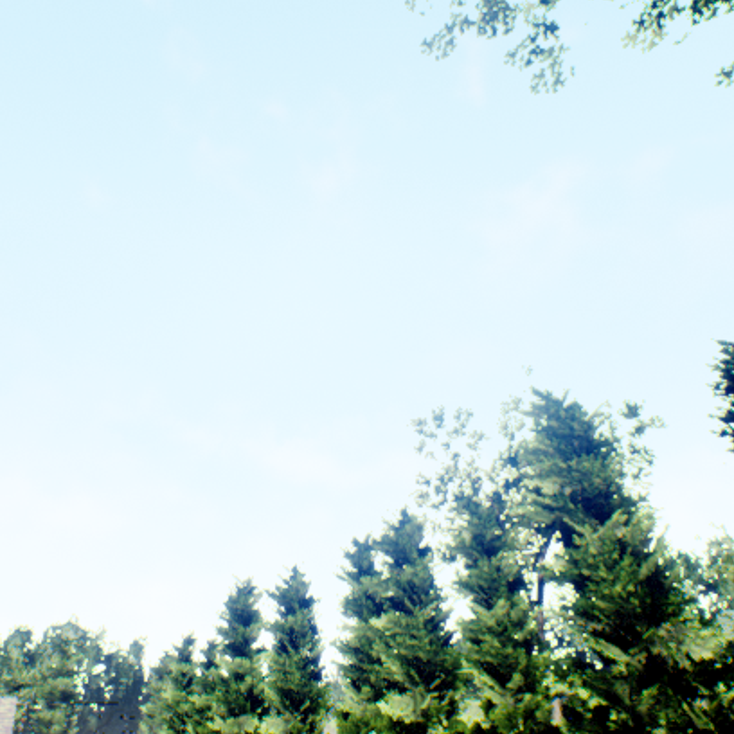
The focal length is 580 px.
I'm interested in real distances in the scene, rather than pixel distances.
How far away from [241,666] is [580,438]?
30971mm

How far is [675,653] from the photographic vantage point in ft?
61.1

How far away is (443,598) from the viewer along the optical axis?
29773mm

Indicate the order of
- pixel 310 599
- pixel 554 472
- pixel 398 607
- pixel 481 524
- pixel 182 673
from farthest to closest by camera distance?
pixel 182 673
pixel 310 599
pixel 398 607
pixel 481 524
pixel 554 472

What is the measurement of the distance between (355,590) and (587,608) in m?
14.8

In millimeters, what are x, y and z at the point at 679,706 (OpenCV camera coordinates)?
(8167, 8906, 18276)

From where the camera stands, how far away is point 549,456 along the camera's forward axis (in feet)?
72.6

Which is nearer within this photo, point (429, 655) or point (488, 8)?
point (488, 8)

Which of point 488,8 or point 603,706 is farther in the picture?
point 603,706

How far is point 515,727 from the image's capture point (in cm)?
2278

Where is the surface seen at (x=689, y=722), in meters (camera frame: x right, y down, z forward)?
(8.85, 9.77, 19.23)

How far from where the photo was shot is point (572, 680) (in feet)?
67.6

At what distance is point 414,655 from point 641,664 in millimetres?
10317

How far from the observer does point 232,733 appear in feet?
137

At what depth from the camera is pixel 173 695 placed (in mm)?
53493

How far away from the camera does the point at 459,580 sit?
26.0m

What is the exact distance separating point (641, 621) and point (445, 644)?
36.3ft

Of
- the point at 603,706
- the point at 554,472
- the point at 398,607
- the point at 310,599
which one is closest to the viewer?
the point at 603,706

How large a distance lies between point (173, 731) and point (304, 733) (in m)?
24.8

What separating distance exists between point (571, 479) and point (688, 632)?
5.24 meters

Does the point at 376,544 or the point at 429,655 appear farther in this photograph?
the point at 376,544

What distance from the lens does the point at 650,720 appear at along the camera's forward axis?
19036mm

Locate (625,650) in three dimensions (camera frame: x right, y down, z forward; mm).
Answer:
(8061, 8888, 21403)
